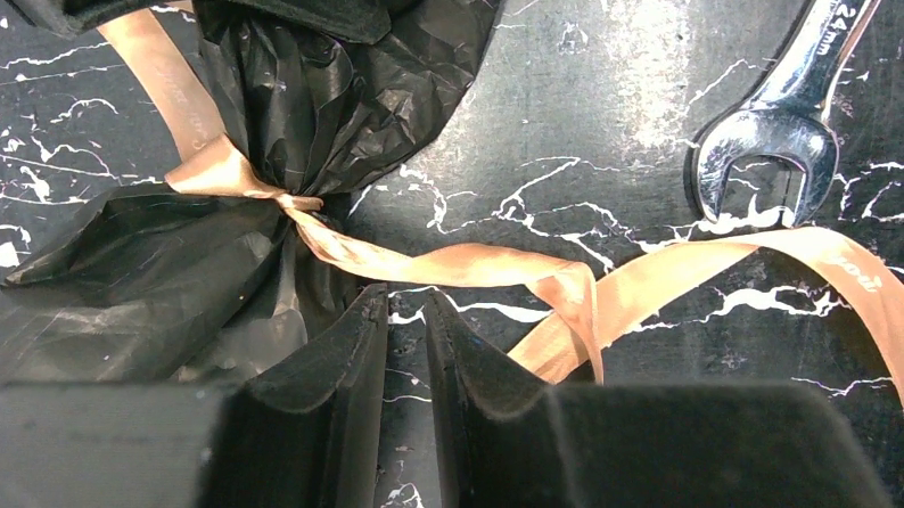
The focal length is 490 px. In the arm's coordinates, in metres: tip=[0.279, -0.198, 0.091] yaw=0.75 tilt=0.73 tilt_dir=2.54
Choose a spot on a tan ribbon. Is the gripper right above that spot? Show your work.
Tan ribbon: at (457, 263)
Where the gripper would land: (425, 269)
Gap right in the picture: about 0.011 m
Gap up in the picture: about 0.001 m
Picture right, in the arm's axes = (cos(yaw), sin(yaw)) = (cos(0.75), sin(0.75)) = (0.732, 0.682)
Picture up, in the arm's axes = (-sin(yaw), cos(yaw)) = (-0.682, 0.732)
Move = gap right * picture right + gap up * picture up = 0.011 * (0.732, 0.682) + 0.001 * (-0.682, 0.732) = (0.007, 0.008) m
New position = tip + move = (0.279, -0.198) + (0.007, 0.008) = (0.286, -0.190) m
Distance to move = sqrt(0.007^2 + 0.008^2) = 0.011 m
Lined up (within 0.02 m)? 0.011 < 0.02, so yes
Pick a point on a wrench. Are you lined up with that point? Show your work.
Wrench: at (781, 132)
Where the gripper would land: (425, 269)
Gap right in the picture: about 0.128 m
Gap up in the picture: about 0.051 m
Picture right, in the arm's axes = (cos(yaw), sin(yaw)) = (cos(0.75), sin(0.75)) = (0.732, 0.682)
Picture up, in the arm's axes = (-sin(yaw), cos(yaw)) = (-0.682, 0.732)
Move = gap right * picture right + gap up * picture up = 0.128 * (0.732, 0.682) + 0.051 * (-0.682, 0.732) = (0.059, 0.125) m
New position = tip + move = (0.279, -0.198) + (0.059, 0.125) = (0.338, -0.073) m
Distance to move = sqrt(0.059^2 + 0.125^2) = 0.138 m
Lined up (within 0.02 m)? 0.138 >= 0.02, so no
